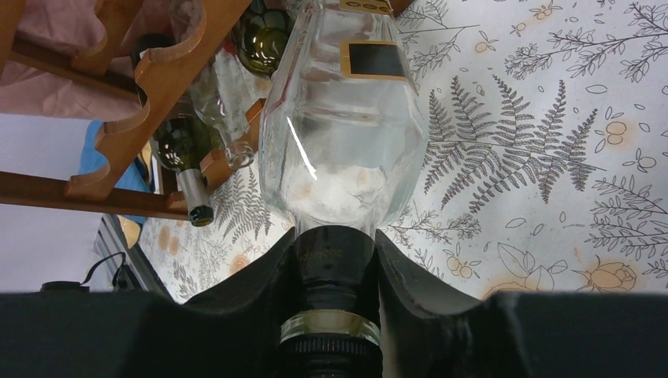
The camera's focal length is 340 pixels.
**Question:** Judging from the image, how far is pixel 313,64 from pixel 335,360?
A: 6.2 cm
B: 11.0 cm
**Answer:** B: 11.0 cm

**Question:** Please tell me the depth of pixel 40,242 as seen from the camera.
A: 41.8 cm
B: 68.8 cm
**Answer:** B: 68.8 cm

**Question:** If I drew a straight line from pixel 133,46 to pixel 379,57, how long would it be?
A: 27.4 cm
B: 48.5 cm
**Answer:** B: 48.5 cm

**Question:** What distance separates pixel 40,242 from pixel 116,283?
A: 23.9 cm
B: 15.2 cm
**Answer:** A: 23.9 cm

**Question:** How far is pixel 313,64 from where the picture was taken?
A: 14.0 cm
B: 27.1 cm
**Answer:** A: 14.0 cm

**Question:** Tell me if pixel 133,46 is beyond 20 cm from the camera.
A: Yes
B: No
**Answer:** A: Yes

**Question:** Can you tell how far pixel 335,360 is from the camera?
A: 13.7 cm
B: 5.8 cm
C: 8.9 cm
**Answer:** C: 8.9 cm

